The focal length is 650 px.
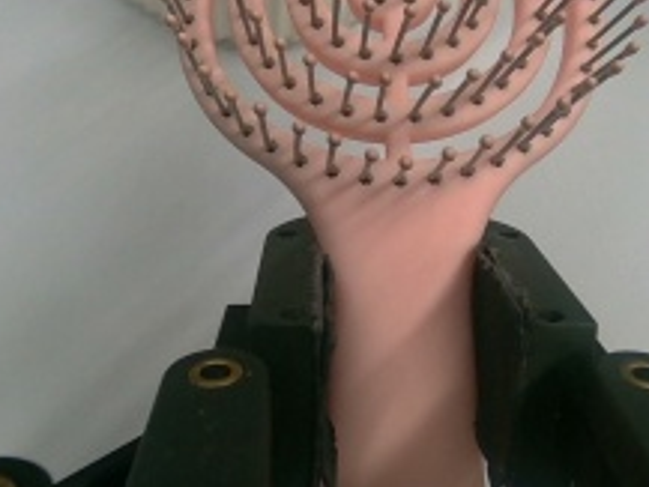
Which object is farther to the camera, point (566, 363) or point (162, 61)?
point (162, 61)

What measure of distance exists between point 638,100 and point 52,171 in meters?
0.223

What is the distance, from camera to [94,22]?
0.813ft

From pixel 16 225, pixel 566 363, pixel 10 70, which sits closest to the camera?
pixel 566 363

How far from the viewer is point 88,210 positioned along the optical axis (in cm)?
20.7

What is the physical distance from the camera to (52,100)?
0.227 meters

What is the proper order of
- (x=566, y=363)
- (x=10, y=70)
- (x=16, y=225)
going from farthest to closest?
(x=10, y=70)
(x=16, y=225)
(x=566, y=363)

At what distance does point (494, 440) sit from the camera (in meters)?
0.077

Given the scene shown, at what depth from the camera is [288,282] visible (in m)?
0.083

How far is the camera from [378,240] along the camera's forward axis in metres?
0.082

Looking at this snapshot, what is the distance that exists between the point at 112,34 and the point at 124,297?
0.110 m

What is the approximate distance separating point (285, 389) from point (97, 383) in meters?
0.122

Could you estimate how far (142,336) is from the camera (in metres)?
0.188

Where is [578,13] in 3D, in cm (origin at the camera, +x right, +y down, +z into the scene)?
(3.5, -3.2, 8.8)

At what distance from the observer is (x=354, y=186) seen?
0.271 feet

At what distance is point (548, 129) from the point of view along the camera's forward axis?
0.288 ft

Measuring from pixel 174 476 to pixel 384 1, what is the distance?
2.45 inches

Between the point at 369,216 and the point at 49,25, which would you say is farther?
the point at 49,25

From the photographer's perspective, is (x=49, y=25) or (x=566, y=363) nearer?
(x=566, y=363)

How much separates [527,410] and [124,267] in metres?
0.152

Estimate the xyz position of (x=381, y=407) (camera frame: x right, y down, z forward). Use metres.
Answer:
(0.007, 0.021, 0.083)

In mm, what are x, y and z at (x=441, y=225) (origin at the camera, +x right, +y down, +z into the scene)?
(15, -2, 84)

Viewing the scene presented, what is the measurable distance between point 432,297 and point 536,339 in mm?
17
